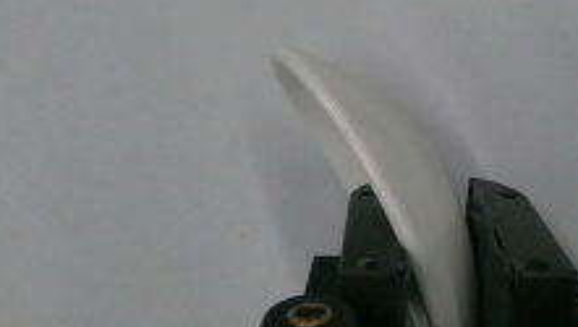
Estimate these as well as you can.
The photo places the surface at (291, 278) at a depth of 11 cm.
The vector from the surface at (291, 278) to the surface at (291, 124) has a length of 3 cm.
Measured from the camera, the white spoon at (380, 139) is 9 cm away.
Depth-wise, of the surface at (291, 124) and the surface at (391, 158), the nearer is the surface at (391, 158).
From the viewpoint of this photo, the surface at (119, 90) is 14 cm away.
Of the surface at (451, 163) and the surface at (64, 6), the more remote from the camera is the surface at (64, 6).
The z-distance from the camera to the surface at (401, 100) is 12 cm.
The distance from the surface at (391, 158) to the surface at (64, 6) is 10 cm.
